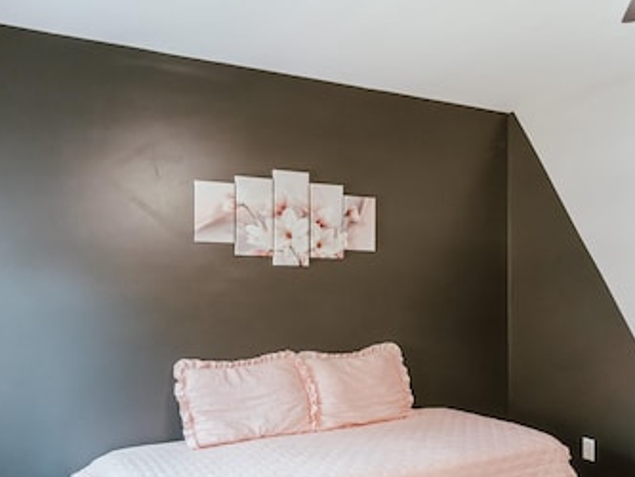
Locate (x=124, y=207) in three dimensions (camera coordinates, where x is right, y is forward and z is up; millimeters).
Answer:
(-914, 3221, 141)

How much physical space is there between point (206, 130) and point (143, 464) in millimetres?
1662

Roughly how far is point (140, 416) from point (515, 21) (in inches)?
99.4

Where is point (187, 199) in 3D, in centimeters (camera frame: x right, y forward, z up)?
(-64, 335, 19)

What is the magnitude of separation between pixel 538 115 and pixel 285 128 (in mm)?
1623

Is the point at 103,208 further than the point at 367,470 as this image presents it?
Yes

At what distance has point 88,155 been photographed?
317cm

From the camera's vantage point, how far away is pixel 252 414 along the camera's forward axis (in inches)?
123

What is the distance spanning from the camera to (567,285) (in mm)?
3745

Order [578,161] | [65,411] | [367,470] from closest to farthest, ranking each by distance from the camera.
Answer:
[367,470]
[65,411]
[578,161]

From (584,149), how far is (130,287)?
2.62 meters

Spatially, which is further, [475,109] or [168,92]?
[475,109]

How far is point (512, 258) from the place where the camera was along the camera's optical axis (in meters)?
4.20

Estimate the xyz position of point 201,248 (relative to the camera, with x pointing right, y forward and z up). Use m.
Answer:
(-0.59, 3.37, -0.06)

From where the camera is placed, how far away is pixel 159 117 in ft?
10.9

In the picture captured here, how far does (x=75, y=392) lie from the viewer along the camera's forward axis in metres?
3.05

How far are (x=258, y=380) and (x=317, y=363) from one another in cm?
37

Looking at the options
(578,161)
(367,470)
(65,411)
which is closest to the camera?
(367,470)

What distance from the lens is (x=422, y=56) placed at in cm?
327

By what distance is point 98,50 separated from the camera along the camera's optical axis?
321 centimetres

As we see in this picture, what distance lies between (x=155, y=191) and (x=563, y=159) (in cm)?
236

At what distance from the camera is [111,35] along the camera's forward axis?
313cm

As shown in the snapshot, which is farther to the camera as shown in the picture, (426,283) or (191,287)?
(426,283)
